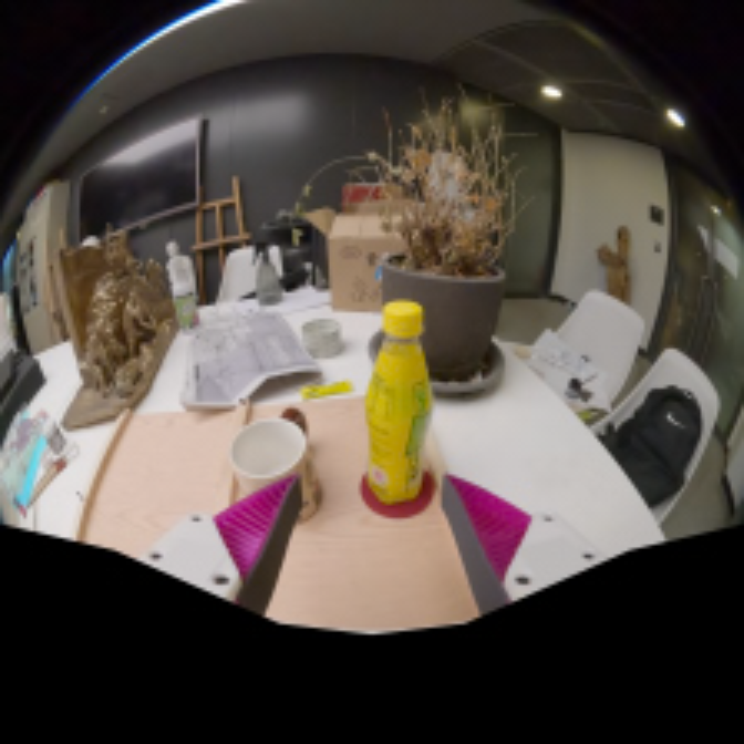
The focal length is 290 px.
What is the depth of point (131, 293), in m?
0.483
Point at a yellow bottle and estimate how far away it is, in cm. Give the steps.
Position in the image: (400, 393)
Edges: (367, 403), (430, 403)
Span in the image = 430 − 367 = 63 px
True span ≈ 5.4 cm
Depth = focal length × true span ÷ span in the image = 290 × 5.4 ÷ 63 = 24.9 cm
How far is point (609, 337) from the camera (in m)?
0.935
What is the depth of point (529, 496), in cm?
31.3
